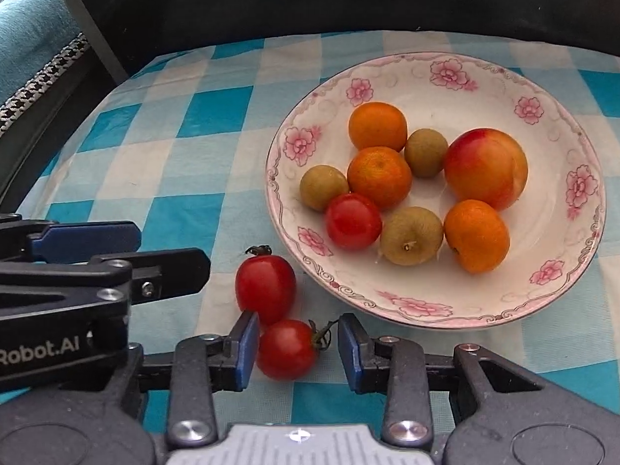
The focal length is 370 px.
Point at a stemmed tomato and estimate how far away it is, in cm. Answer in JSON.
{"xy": [266, 288], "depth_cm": 16.7}
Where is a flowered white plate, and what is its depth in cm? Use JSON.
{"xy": [543, 248], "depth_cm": 15.3}
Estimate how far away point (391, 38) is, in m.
0.279
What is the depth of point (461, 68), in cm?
20.7
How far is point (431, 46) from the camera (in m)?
0.263
